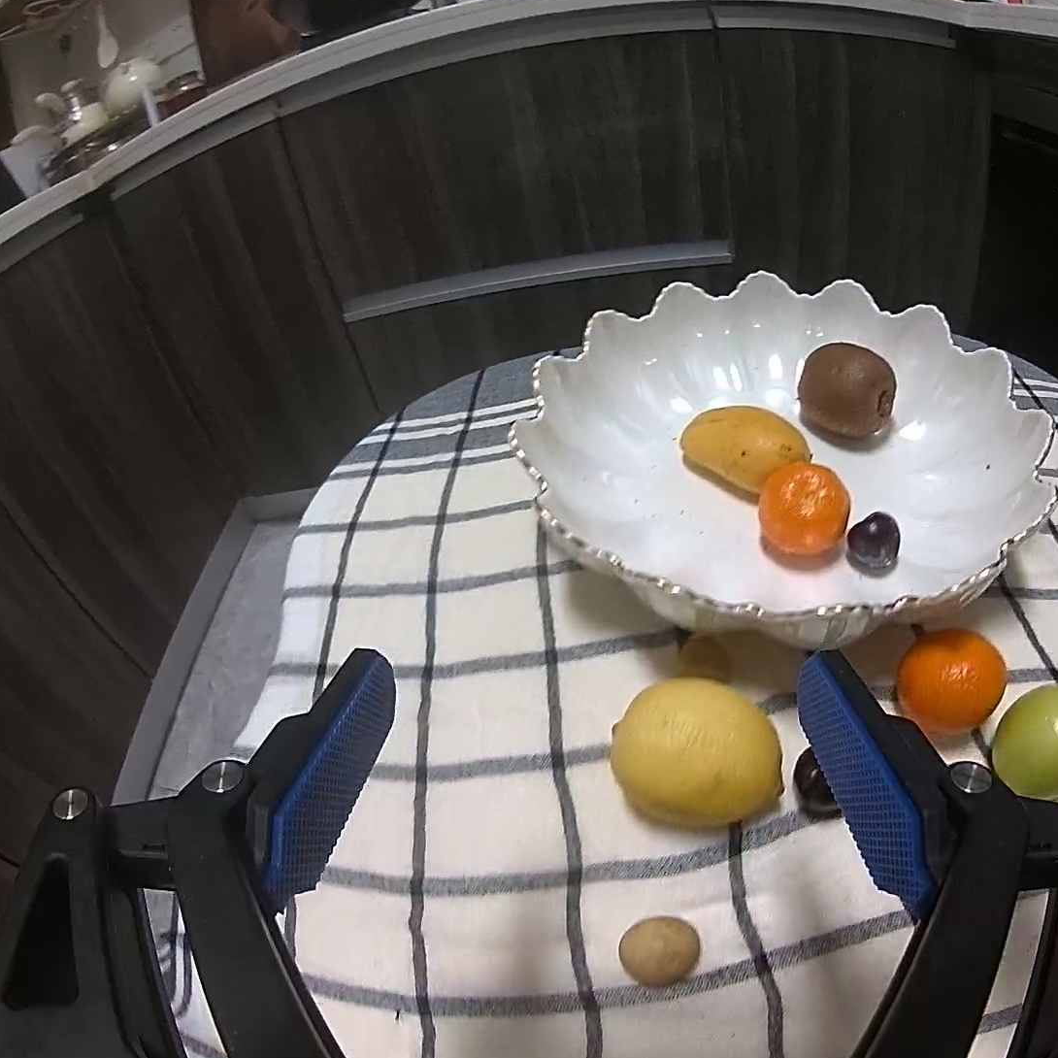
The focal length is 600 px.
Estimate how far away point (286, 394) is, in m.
0.929
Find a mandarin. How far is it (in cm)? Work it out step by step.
Pixel: (805, 509)
Edge pixels: (804, 461), (804, 564)
Size in the image = 564 - 461 = 103 px
Real size ≈ 5.0 cm
Distance = focal length × real size / size in the image = 600 × 5.0 / 103 = 29.1 cm
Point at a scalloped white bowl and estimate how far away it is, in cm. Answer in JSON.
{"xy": [604, 421], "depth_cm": 36.2}
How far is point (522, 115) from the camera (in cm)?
66.4
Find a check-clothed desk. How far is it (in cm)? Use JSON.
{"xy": [458, 810], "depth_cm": 22.1}
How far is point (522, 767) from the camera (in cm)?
23.4
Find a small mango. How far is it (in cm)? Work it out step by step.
Pixel: (744, 450)
Edge pixels: (723, 485), (765, 410)
Size in the image = √((765 - 723)² + (485 - 410)²) = 86 px
Real size ≈ 4.8 cm
Distance = focal length × real size / size in the image = 600 × 4.8 / 86 = 33.5 cm
